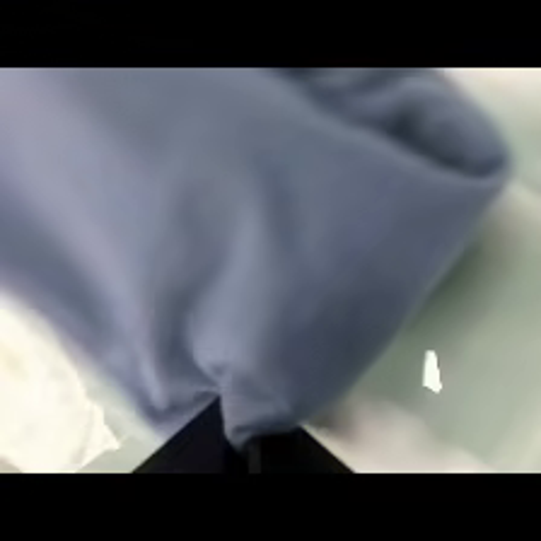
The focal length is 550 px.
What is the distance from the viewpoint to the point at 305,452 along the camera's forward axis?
5.54 inches

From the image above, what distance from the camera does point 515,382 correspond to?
0.151m

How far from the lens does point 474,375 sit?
159 millimetres

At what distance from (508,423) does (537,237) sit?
57mm

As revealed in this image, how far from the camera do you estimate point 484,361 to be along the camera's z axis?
155 mm

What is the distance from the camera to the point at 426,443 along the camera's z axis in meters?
0.181

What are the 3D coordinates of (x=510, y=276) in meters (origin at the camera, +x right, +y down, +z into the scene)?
(0.069, -0.006, 0.140)

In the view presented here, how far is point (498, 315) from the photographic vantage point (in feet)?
0.480

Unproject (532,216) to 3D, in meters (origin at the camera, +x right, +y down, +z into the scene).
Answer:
(0.070, -0.020, 0.130)

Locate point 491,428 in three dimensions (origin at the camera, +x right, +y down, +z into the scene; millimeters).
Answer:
(75, 38, 163)

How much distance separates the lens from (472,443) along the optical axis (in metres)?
0.170

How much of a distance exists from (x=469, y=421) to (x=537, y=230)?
64mm

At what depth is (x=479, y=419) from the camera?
0.539 ft

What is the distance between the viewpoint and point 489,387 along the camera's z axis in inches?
6.20
